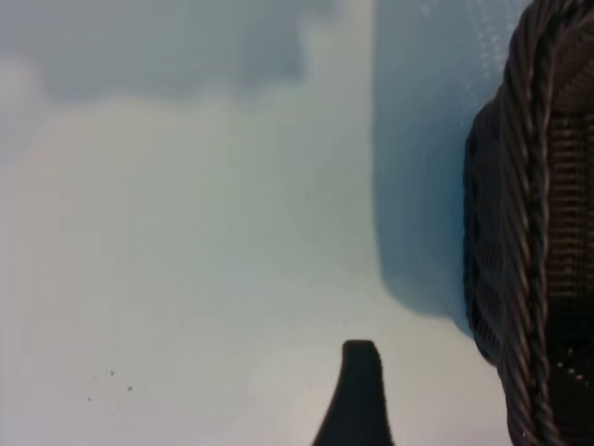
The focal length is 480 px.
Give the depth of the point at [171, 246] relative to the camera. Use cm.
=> 27.3 centimeters
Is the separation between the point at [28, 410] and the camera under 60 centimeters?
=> Yes
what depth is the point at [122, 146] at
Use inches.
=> 10.5 inches
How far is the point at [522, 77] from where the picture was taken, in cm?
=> 19.8 centimeters
